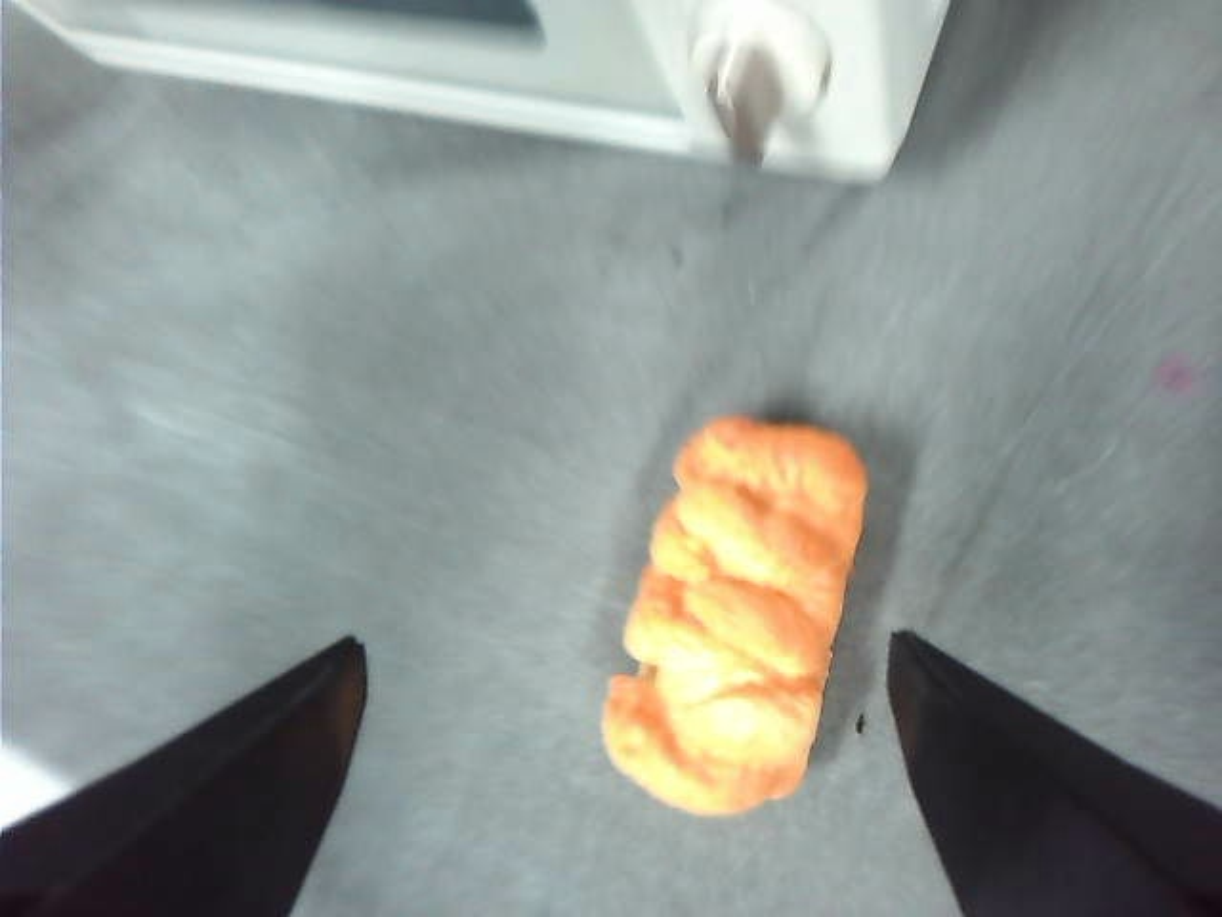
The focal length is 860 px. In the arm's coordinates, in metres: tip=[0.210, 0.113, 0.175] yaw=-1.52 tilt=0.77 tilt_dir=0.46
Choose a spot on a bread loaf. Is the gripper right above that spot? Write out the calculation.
Bread loaf: at (739, 608)
Spot straight below the gripper: (780, 698)
Error right in the image ≈ -0.009 m
Error up in the image ≈ 0.022 m
Image right, in the arm's axes = (cos(yaw), sin(yaw)) = (cos(-1.52), sin(-1.52)) = (0.051, -0.999)
Image up, in the arm's axes = (-sin(yaw), cos(yaw)) = (0.999, 0.051)
Move = error right × image right + error up × image up = -0.009 × (0.051, -0.999) + 0.022 × (0.999, 0.051) = (0.022, 0.010) m
Target = tip + move = (0.210, 0.113) + (0.022, 0.010) = (0.232, 0.123) m
Distance to move = √(0.022² + 0.010²) = 0.024 m
Lined up (within 0.02 m)? 0.024 ≥ 0.02, so no
